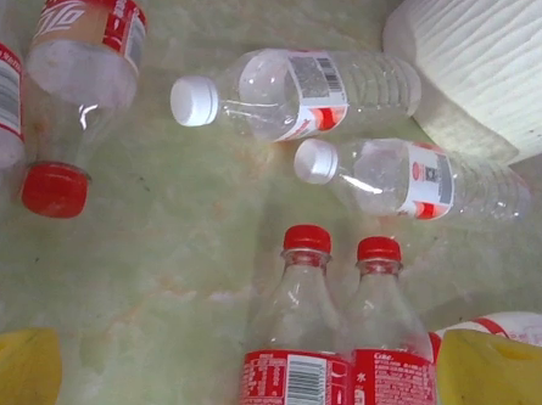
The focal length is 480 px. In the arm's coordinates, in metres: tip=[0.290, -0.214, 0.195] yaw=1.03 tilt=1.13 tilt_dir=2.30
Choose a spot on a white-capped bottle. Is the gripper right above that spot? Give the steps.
White-capped bottle: at (381, 176)
Going straight down, the gripper lands at: (53, 395)
Offset right in the picture ~ 0.191 m
Offset up in the picture ~ 0.156 m
Picture right, in the arm's axes = (cos(yaw), sin(yaw)) = (cos(1.03), sin(1.03)) = (0.515, 0.857)
Picture up, in the arm's axes = (-sin(yaw), cos(yaw)) = (-0.857, 0.515)
Move = offset right * picture right + offset up * picture up = 0.191 * (0.515, 0.857) + 0.156 * (-0.857, 0.515) = (-0.035, 0.244) m
Target = tip + move = (0.290, -0.214) + (-0.035, 0.244) = (0.255, 0.030) m
Length of the move = sqrt((-0.035)**2 + 0.244**2) = 0.246 m
Lined up (within 0.02 m)? 0.246 >= 0.02, so no
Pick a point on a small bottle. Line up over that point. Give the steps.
Small bottle: at (279, 95)
Going straight down, the gripper lands at: (53, 395)
Offset right in the picture ~ 0.096 m
Offset up in the picture ~ 0.185 m
Picture right, in the arm's axes = (cos(yaw), sin(yaw)) = (cos(1.03), sin(1.03)) = (0.515, 0.857)
Picture up, in the arm's axes = (-sin(yaw), cos(yaw)) = (-0.857, 0.515)
Move = offset right * picture right + offset up * picture up = 0.096 * (0.515, 0.857) + 0.185 * (-0.857, 0.515) = (-0.109, 0.178) m
Target = tip + move = (0.290, -0.214) + (-0.109, 0.178) = (0.181, -0.036) m
Length of the move = sqrt((-0.109)**2 + 0.178**2) = 0.209 m
Lined up already (within 0.02 m)? 0.209 >= 0.02, so no
